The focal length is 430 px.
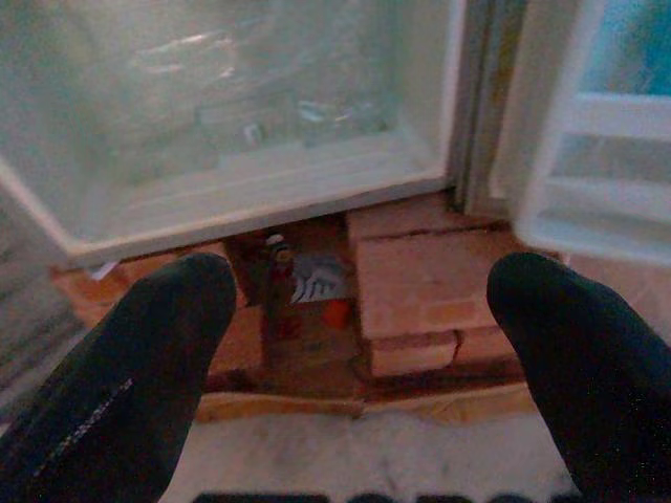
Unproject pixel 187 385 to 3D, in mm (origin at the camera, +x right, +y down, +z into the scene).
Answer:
(-28, 25, 81)

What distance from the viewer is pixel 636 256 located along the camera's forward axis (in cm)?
30.9

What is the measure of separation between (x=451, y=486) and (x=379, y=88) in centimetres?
44.6

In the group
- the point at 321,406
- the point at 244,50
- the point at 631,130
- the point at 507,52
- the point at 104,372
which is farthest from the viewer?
the point at 321,406

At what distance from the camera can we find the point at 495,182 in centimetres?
37.4

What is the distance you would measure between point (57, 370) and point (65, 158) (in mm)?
437

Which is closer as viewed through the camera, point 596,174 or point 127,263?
point 596,174

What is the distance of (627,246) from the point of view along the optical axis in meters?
0.306

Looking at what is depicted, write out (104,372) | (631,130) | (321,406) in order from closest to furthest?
1. (104,372)
2. (631,130)
3. (321,406)

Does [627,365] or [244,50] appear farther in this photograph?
[244,50]

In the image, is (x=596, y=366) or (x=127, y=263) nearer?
(x=596, y=366)

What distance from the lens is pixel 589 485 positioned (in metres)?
0.071

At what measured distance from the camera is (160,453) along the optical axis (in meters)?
0.071

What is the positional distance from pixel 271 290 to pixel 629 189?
0.472 meters

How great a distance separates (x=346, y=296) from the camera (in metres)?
0.630

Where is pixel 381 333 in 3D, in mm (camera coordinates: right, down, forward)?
(45, 83, 437)

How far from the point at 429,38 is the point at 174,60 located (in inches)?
9.60

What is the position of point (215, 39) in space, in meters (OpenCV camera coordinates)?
(-0.115, -0.203, 0.406)

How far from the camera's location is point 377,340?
0.452 meters

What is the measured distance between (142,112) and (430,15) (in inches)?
11.96

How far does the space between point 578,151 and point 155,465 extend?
28.9 centimetres

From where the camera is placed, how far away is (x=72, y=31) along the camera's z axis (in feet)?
1.275

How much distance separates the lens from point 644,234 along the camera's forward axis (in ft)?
0.968
